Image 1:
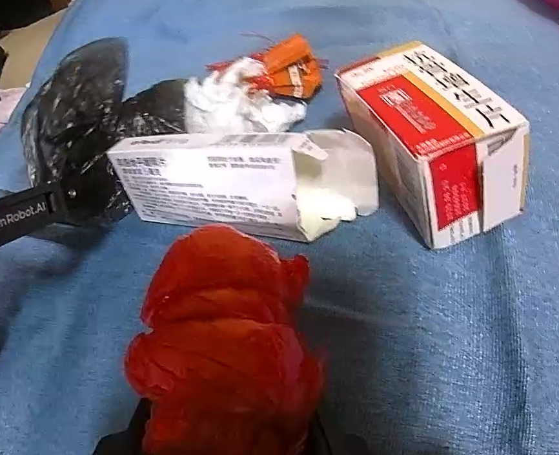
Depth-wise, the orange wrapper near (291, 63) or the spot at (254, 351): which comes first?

spot at (254, 351)

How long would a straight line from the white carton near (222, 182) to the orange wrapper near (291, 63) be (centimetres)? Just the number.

12.8

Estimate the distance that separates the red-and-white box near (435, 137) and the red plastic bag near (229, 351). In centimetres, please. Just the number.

9.1

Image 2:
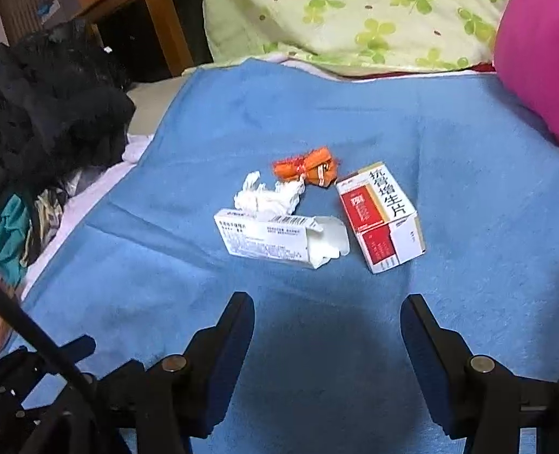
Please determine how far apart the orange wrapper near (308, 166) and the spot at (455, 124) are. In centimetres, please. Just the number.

21.6

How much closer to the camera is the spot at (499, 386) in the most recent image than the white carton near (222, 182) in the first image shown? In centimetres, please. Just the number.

9.8

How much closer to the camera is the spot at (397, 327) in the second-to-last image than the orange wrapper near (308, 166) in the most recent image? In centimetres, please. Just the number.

23.4

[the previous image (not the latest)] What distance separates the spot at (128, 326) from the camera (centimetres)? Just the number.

16.5

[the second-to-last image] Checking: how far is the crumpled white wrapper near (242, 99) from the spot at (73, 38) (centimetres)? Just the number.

42.0

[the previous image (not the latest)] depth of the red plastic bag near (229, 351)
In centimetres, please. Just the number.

8.9

